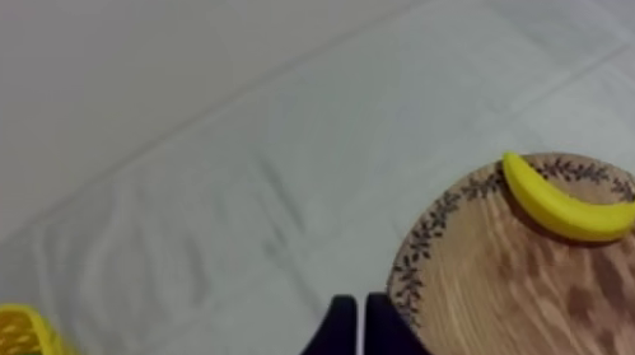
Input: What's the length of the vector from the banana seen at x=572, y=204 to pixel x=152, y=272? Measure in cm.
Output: Approximately 44 cm
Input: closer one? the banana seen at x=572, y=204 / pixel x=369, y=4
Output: The banana seen at x=572, y=204
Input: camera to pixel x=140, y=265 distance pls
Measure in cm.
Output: Approximately 52 cm
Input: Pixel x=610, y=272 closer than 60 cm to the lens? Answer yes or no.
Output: Yes
